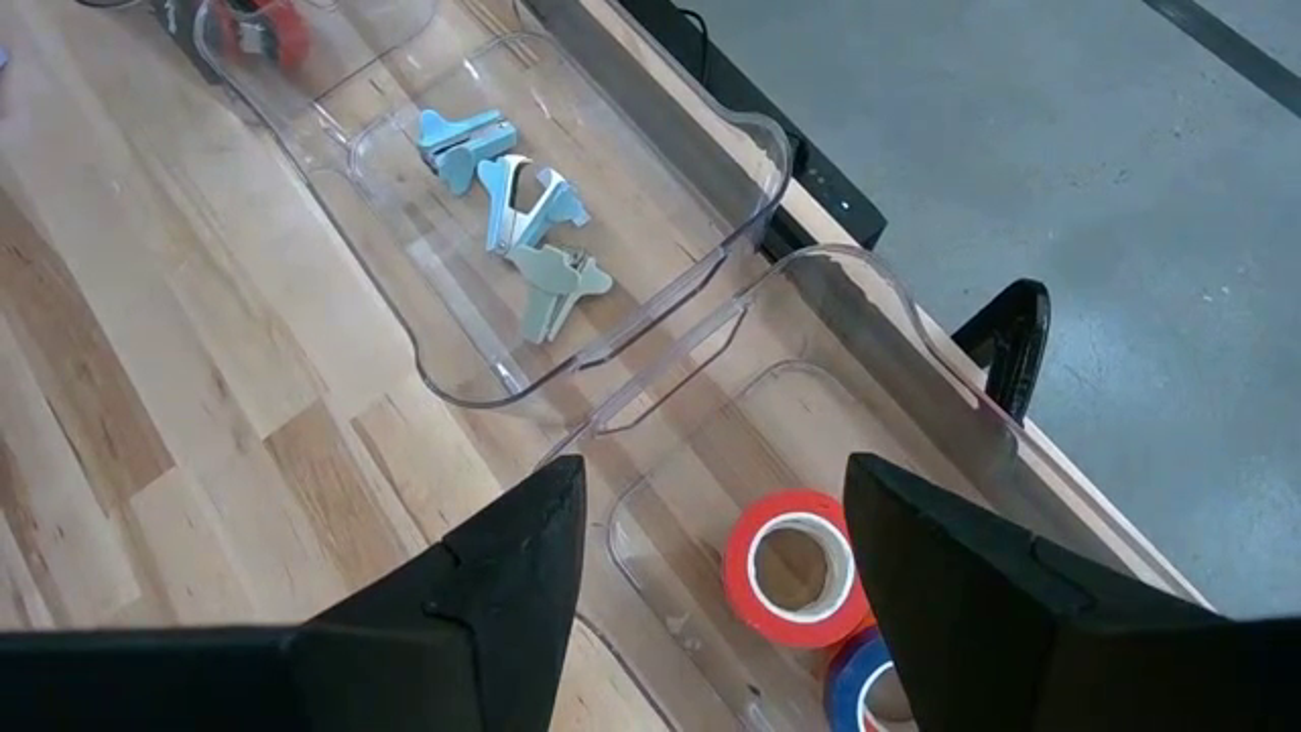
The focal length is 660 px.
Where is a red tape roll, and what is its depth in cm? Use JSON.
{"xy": [816, 627], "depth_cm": 25.4}
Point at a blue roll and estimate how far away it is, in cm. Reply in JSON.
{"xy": [860, 661], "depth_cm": 24.9}
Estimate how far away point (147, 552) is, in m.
0.34
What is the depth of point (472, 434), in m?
0.34
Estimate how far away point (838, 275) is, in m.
0.32
